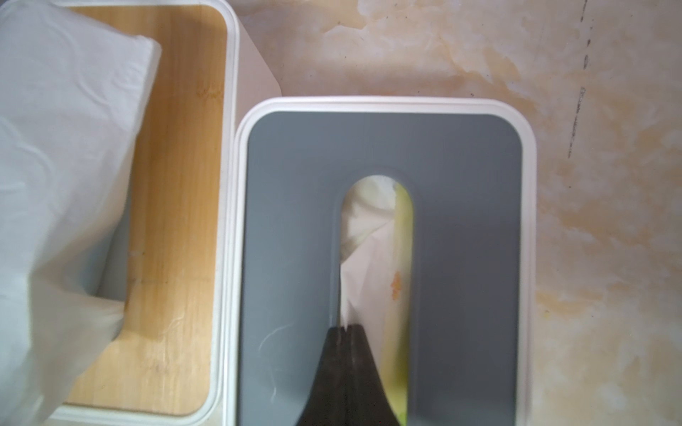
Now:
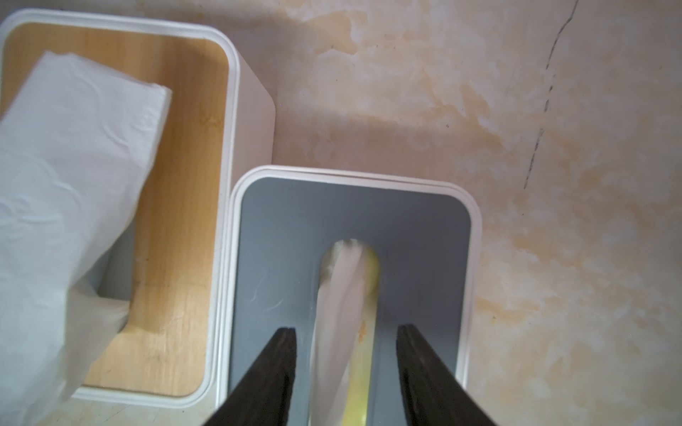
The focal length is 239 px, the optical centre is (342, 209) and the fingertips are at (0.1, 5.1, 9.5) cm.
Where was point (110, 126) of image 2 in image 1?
[87, 82]
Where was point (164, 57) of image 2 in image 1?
[158, 28]
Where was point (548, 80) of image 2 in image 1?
[584, 33]
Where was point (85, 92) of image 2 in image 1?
[58, 42]
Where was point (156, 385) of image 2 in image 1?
[155, 402]
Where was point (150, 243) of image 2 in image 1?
[146, 234]
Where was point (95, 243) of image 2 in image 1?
[66, 218]
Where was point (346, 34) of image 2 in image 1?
[353, 9]
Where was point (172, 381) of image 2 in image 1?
[173, 397]
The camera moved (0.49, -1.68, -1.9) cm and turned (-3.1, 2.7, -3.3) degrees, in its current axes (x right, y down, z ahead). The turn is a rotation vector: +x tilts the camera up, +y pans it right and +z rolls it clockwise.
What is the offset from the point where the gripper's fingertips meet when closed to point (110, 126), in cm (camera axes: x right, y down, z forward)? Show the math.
Same point in image 1: (87, 82)
Lens distortion: small
Without the rotation = (87, 82) rotated by (3.1, -2.7, 3.3) degrees = (61, 41)
Parallax in y = 41 - 126 = -85 px
Pixels from centre = 41 - 209 = -168 px
Depth = (focal length * move down - pixels from centre * move ahead) / parallax = (239 * (-1.68) - (-168) * (-1.9)) / (-85) = (-401.52 - 319.2) / (-85) = -720.72 / (-85) = 8.5 cm
Right of the camera: about -8.3 cm
Down from the camera: about -2.8 cm
From the fingertips = (right, down, depth) - fingertips = (-8.3, -2.8, 8.5) - (0.1, 5.1, 9.5) = (-8.4, -7.9, -1.0) cm
Would closing now pinch that exact spot? no
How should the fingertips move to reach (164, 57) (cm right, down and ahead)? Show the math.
Same point in image 1: (158, 28)
Lens distortion: small
Without the rotation = (158, 28) rotated by (3.1, -2.7, 3.3) degrees = (142, -13)
Parallax in y = -13 - 57 = -70 px
Pixels from centre = -13 - 209 = -222 px
Depth = (focal length * move down - pixels from centre * move ahead) / parallax = (239 * (-1.68) - (-222) * (-1.9)) / (-70) = (-401.52 - 421.8) / (-70) = -823.32 / (-70) = 11.8 cm
Right of the camera: about -8.8 cm
Down from the camera: about -7.0 cm
From the fingertips = (right, down, depth) - fingertips = (-8.8, -7.0, 11.8) - (0.1, 5.1, 9.5) = (-8.9, -12.1, 2.3) cm
Would closing now pinch that exact spot? no
